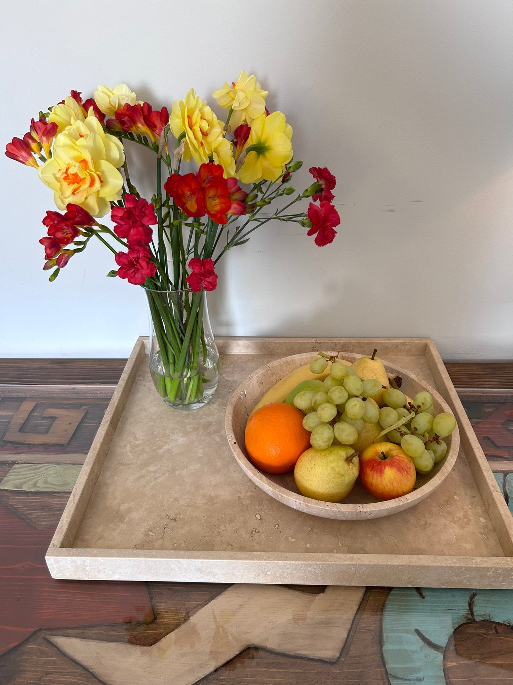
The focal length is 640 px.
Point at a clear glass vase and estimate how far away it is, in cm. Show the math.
Location: (181, 348)
Opposite edges: (172, 290), (192, 408)
Span in pixels = sqrt((192 - 172)**2 + (408 - 290)**2) = 120 px
Real span ~ 16.7 cm
Depth = focal length * real span / span in pixels = 640 * 16.7 / 120 = 89.1 cm
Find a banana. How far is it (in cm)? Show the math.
Location: (292, 384)
Opposite edges: (250, 413), (343, 359)
Span in pixels = sqrt((343 - 250)**2 + (413 - 359)**2) = 108 px
Real span ~ 15.0 cm
Depth = focal length * real span / span in pixels = 640 * 15.0 / 108 = 88.9 cm
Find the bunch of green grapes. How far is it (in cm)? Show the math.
Location: (338, 405)
Opposite edges: (321, 449), (351, 366)
Span in pixels = sqrt((351 - 321)**2 + (449 - 366)**2) = 88 px
Real span ~ 10.6 cm
Depth = focal length * real span / span in pixels = 640 * 10.6 / 88 = 77.1 cm
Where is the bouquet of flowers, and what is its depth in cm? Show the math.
Location: (175, 208)
Opposite edges: (104, 87), (216, 384)
Span in pixels = sqrt((216 - 104)**2 + (384 - 87)**2) = 317 px
Real span ~ 39.0 cm
Depth = focal length * real span / span in pixels = 640 * 39.0 / 317 = 78.7 cm
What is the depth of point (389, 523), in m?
0.781
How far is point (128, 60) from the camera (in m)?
0.854
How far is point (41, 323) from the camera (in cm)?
109.7
